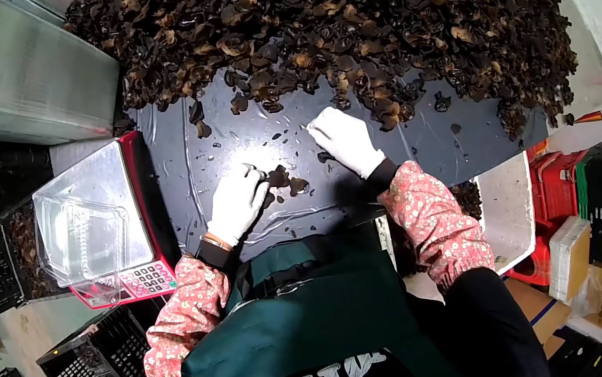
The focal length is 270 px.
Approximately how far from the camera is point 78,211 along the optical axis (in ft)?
1.196

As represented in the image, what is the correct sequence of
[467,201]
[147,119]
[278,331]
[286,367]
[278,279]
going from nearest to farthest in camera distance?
[286,367]
[278,331]
[278,279]
[147,119]
[467,201]

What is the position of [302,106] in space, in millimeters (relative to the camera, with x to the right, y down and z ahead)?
(5, -158, 494)

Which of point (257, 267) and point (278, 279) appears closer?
point (278, 279)

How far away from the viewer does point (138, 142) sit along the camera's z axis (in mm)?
448

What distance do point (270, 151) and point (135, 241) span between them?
11.53 inches

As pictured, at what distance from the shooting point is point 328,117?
450 millimetres

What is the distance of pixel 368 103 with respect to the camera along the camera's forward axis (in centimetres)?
48.2

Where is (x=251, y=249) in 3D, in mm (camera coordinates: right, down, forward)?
(-94, 117, 494)

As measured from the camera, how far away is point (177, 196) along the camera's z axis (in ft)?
1.588

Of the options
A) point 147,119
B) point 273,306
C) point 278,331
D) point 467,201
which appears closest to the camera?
point 278,331

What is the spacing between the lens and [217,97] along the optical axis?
479mm

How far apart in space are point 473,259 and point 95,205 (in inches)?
23.99

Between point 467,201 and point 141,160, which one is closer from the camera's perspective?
point 141,160

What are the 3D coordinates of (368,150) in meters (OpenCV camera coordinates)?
(0.119, -0.066, 0.454)

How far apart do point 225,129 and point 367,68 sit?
30.6 cm

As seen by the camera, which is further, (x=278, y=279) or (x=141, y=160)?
(x=141, y=160)

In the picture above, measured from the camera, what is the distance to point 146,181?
0.440m

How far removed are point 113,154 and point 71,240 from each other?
20.2cm

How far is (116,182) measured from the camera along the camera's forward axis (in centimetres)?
37.1

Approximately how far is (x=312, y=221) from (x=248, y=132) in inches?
8.16

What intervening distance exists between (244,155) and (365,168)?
21.9 centimetres

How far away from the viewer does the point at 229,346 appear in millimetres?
220
